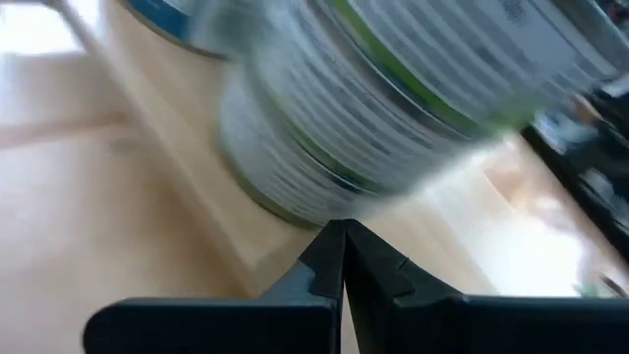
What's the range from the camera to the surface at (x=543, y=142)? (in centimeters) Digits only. 49.1
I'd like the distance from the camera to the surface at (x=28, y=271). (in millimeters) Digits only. 104
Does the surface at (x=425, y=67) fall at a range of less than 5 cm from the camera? no
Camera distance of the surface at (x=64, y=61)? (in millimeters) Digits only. 146
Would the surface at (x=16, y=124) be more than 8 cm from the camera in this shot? yes
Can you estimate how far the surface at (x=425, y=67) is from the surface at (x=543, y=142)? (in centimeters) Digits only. 53.4
